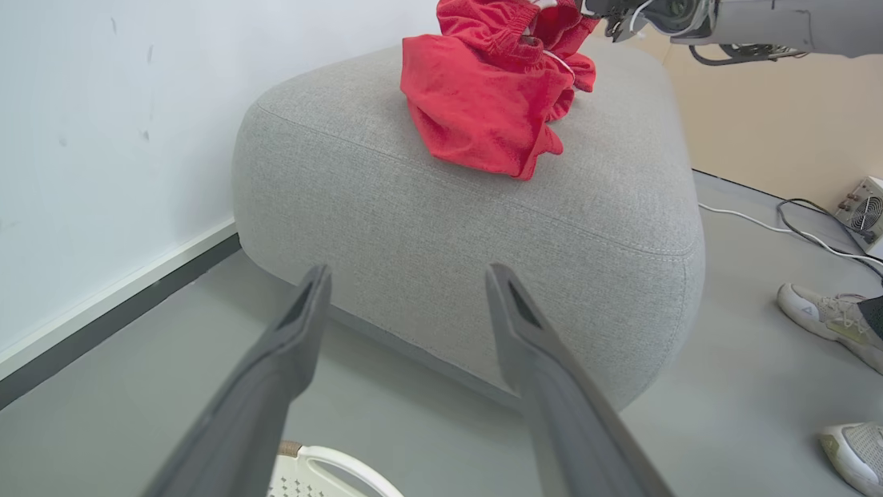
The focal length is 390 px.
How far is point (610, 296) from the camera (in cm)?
34.6
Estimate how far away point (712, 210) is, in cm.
110.7
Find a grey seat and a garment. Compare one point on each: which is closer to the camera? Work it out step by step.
Grey seat: pixel (350, 201), depth ≈ 40.7 cm
Garment: pixel (495, 75), depth ≈ 33.3 cm
Depths: 33.3 < 40.7
Answer: garment
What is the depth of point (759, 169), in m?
1.20
